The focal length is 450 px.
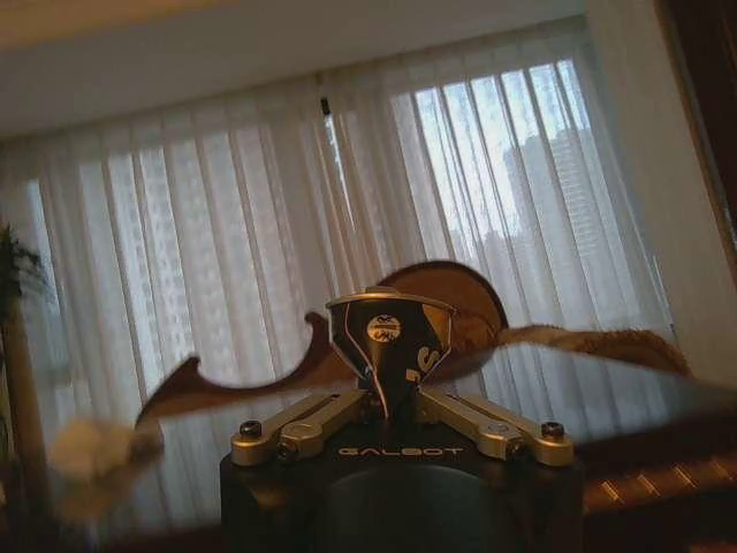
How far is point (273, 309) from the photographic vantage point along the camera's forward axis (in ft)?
8.341

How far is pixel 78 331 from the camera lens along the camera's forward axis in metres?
2.557

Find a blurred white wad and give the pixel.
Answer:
(86, 446)

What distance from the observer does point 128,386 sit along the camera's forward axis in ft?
8.253

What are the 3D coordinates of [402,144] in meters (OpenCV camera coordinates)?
(0.232, -0.789, 2.636)

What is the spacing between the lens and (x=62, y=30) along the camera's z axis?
1753 millimetres

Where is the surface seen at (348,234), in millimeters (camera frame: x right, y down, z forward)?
(-82, -258, 2585)

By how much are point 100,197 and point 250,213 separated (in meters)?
0.892

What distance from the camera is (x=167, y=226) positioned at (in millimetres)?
2592

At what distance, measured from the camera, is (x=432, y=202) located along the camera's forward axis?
8.529 ft

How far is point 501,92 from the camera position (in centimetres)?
264.4

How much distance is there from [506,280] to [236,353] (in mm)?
1569

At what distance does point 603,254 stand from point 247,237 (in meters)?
2.034

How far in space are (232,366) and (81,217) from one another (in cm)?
125.3

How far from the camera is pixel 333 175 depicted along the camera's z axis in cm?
261.9
